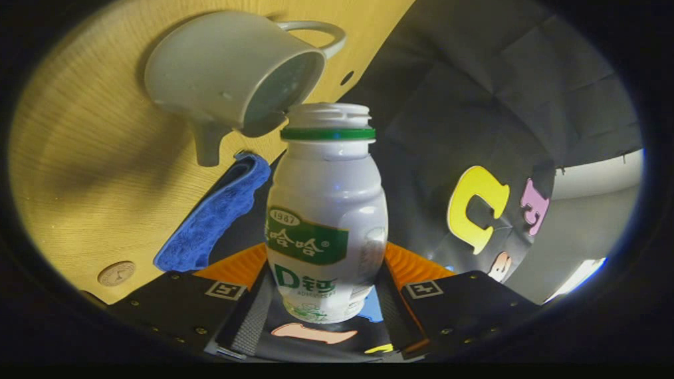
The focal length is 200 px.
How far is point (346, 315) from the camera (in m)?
0.11
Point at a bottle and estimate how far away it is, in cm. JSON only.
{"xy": [326, 203], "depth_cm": 7.8}
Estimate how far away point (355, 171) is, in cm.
8.2
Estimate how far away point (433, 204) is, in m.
0.51
